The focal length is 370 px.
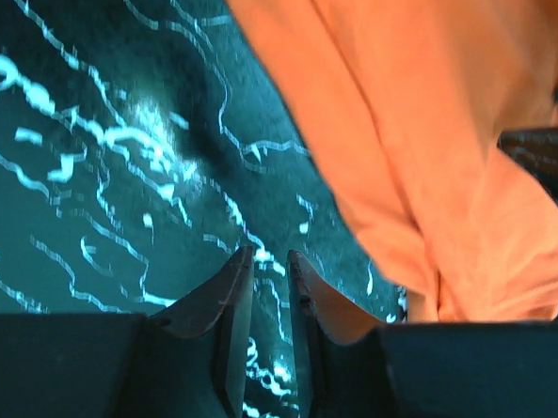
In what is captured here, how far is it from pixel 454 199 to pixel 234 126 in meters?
0.13

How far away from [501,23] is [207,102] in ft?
0.49

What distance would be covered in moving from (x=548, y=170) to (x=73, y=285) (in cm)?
26.4

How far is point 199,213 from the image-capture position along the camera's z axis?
0.674 ft

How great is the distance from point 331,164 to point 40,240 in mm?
161

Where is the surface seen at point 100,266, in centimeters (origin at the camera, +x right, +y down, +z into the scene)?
(-10.3, 3.3, 20.9)

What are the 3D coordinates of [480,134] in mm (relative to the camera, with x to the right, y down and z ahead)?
(108, -40, 197)

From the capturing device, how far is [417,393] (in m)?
0.03

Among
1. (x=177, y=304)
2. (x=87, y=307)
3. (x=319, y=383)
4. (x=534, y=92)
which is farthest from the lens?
(x=87, y=307)

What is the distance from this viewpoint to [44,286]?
20.9cm

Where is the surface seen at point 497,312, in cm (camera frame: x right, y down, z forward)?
(16.4, 7.8, 27.5)

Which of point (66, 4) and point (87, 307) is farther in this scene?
point (87, 307)

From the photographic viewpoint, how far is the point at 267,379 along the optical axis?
289mm

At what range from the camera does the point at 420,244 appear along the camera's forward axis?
22.8 centimetres

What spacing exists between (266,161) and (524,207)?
0.570 feet

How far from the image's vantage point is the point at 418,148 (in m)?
0.20

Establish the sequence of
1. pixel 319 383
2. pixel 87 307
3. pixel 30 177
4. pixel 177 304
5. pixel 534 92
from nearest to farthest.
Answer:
pixel 319 383 < pixel 177 304 < pixel 30 177 < pixel 534 92 < pixel 87 307

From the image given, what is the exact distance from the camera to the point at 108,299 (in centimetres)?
22.2

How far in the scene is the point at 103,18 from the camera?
0.499 ft

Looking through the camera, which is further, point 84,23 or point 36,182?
point 36,182

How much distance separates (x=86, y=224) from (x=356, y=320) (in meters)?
0.17

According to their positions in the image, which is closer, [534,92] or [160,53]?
[160,53]

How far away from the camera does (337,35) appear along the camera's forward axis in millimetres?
164
